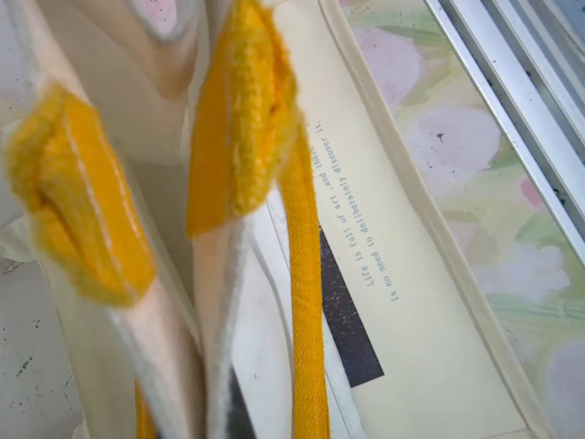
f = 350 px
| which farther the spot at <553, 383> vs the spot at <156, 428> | spot at <553, 383> |
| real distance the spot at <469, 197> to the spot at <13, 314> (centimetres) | 40.2 |
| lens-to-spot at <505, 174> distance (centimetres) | 33.8 |
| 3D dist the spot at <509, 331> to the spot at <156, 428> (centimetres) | 33.1 |
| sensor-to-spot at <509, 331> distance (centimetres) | 33.4 |
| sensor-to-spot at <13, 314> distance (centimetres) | 27.0 |
